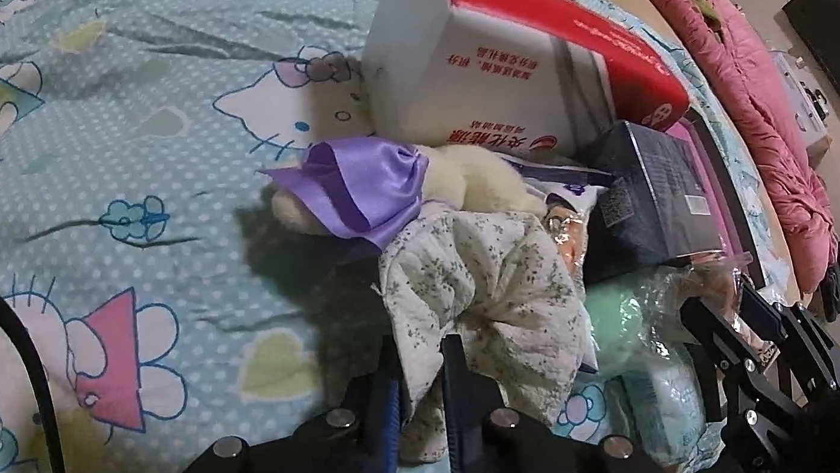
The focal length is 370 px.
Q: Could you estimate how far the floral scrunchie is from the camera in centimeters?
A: The floral scrunchie sits about 12.1 cm away.
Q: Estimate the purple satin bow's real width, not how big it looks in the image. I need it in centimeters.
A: I'd put it at 3.7 cm.
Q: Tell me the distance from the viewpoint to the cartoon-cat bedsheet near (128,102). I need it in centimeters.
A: About 12.2 cm from the camera.
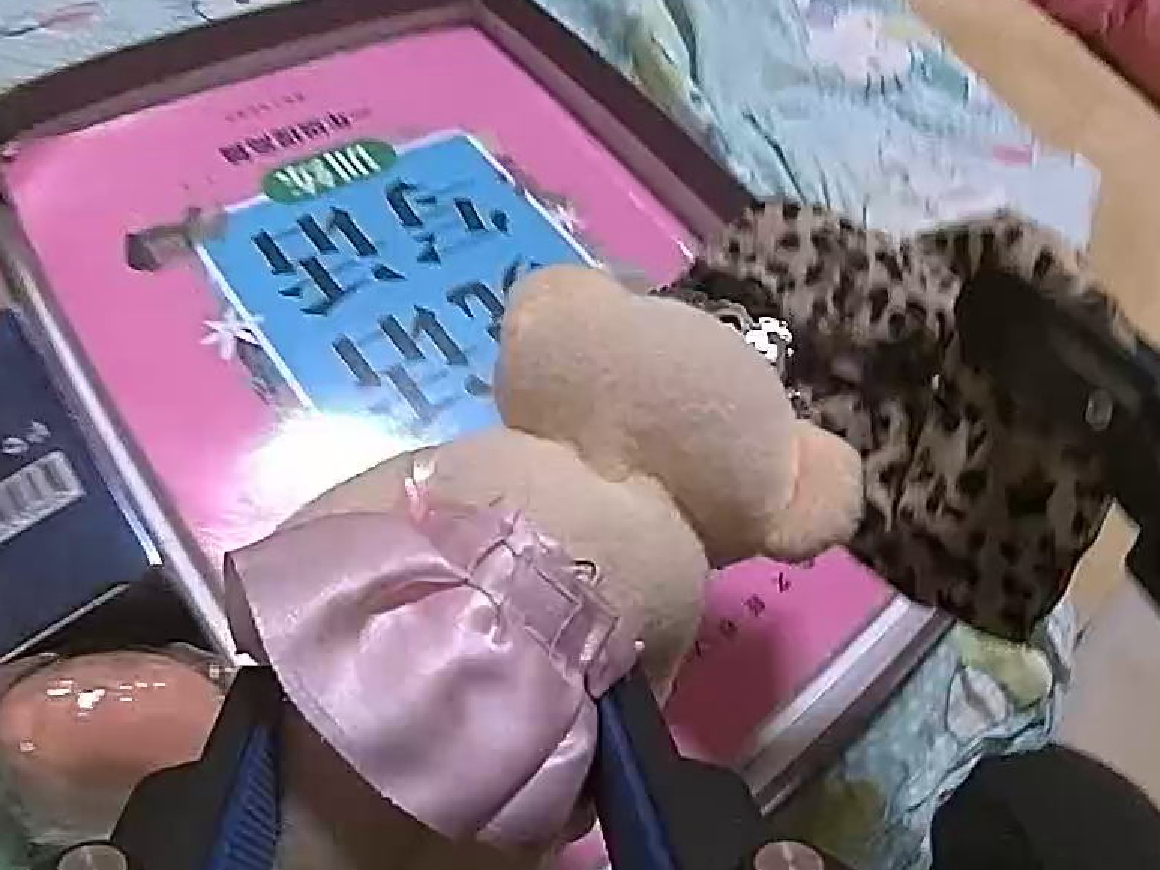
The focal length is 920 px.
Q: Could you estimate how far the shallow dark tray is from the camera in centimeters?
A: The shallow dark tray sits about 33.6 cm away.
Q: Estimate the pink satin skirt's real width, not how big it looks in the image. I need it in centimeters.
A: I'd put it at 4.7 cm.
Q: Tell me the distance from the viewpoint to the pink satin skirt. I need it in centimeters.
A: About 11.0 cm from the camera.
